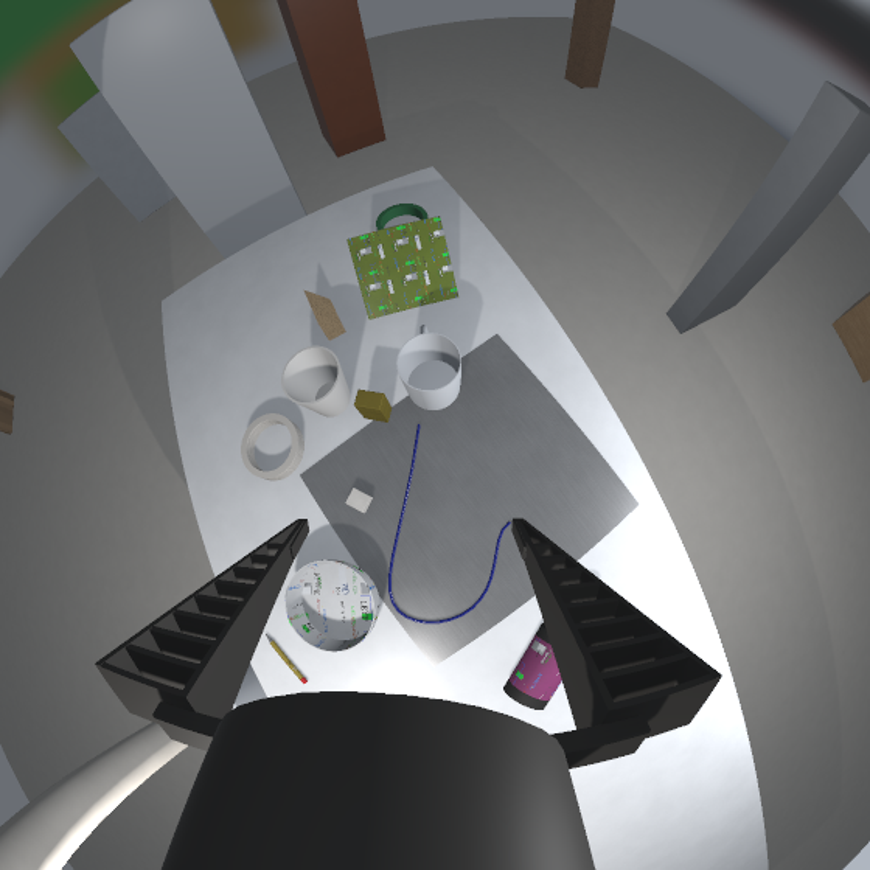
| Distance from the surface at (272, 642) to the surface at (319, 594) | 4.2 in |
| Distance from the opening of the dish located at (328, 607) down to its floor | 1.8 in |
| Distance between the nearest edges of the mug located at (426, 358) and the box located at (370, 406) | 1.1 in |
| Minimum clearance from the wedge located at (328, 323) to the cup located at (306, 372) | 2.5 in |
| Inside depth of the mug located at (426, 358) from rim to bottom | 2.9 in |
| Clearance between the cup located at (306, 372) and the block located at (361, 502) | 4.2 in |
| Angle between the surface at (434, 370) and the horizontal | 0 degrees |
